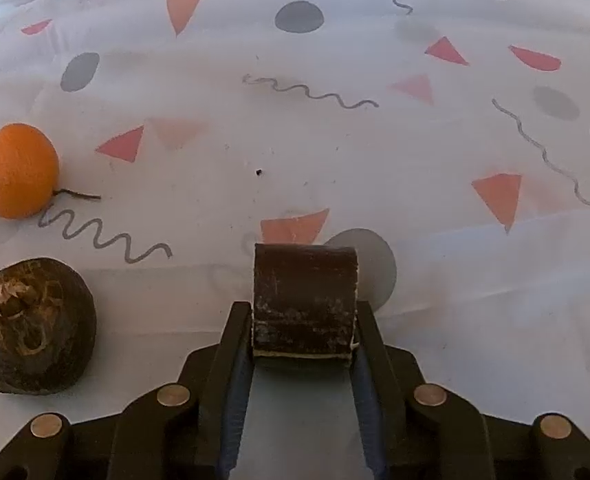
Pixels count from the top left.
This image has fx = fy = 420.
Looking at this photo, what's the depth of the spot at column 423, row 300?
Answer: 0.126 meters.
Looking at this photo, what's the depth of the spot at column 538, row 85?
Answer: 0.194 meters.
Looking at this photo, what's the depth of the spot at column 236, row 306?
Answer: 0.116 meters.
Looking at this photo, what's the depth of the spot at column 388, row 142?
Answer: 0.169 meters.
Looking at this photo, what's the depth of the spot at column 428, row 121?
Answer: 0.176 meters.
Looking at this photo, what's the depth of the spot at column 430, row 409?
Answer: 0.074 meters.
